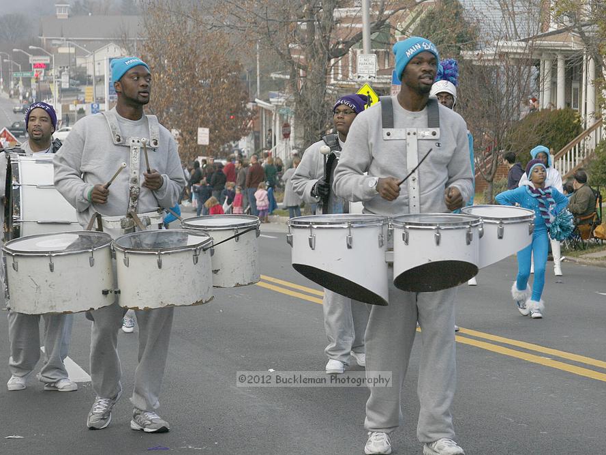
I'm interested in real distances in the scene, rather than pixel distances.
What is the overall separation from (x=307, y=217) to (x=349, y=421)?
1.75 m

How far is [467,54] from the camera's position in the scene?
91.5ft

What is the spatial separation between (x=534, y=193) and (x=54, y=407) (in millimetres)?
6385

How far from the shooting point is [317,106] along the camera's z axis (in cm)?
3093

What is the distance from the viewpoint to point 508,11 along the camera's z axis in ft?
91.4

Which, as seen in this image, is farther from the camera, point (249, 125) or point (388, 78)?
point (249, 125)

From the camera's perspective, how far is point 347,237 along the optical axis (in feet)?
17.0

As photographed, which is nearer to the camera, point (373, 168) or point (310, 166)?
point (373, 168)

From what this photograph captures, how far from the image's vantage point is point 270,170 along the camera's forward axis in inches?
1303

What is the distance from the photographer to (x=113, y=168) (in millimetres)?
6279

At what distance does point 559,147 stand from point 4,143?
85.7 feet

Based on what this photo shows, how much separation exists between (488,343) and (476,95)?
16598mm

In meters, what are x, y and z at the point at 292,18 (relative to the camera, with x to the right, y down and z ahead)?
(-0.31, -6.35, 31.24)

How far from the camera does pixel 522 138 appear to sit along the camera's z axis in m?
28.0

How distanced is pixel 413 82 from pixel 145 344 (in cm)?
224

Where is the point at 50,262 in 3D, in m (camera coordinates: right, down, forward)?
(-1.34, 0.18, 5.45)

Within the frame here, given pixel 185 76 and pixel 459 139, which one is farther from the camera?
pixel 185 76

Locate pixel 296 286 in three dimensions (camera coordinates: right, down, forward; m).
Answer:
(-0.08, 0.80, 13.77)

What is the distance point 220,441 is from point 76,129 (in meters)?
2.11

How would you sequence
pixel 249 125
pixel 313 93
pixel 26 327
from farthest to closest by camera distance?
1. pixel 249 125
2. pixel 313 93
3. pixel 26 327

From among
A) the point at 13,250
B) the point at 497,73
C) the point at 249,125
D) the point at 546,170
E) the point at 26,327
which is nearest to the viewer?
the point at 13,250

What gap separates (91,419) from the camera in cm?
638

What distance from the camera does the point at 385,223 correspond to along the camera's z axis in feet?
17.4
